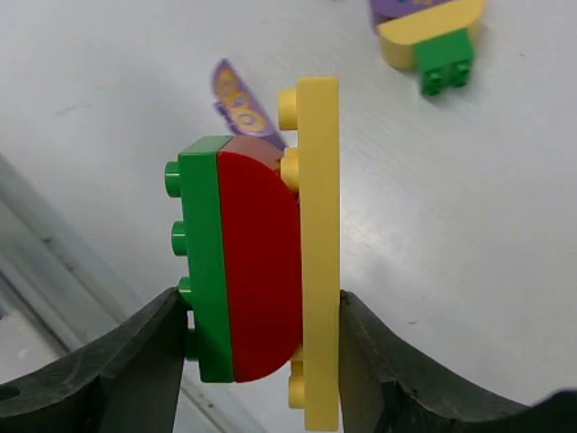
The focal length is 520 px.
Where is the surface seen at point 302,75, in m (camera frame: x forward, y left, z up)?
(0.354, -0.009, 0.095)

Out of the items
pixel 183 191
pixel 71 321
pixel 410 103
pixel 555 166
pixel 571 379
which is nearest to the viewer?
pixel 183 191

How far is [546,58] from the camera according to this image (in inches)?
12.65

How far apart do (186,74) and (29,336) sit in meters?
0.22

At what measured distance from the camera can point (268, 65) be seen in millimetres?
361

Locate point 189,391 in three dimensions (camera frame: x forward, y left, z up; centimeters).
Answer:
(33.2, 6.5, -11.4)

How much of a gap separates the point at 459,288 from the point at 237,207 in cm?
21.6

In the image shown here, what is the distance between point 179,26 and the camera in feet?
1.26

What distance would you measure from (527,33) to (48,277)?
0.36 m

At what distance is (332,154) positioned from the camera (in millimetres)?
122

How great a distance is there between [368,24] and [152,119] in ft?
0.54

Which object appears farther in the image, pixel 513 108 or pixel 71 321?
pixel 71 321

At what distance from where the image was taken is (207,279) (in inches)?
5.15

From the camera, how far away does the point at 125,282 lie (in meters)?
0.35

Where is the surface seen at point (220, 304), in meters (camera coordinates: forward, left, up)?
(0.132, 0.017, -0.023)

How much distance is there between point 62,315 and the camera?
36.1 centimetres

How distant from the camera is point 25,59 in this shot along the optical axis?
0.41 metres

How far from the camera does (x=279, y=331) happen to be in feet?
0.44

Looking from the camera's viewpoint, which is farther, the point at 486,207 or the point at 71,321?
the point at 71,321

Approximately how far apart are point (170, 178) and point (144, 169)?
0.820 feet

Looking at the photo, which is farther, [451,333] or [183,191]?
[451,333]

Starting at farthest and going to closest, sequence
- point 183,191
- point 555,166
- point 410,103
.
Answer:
point 410,103, point 555,166, point 183,191

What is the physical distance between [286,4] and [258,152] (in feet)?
0.89
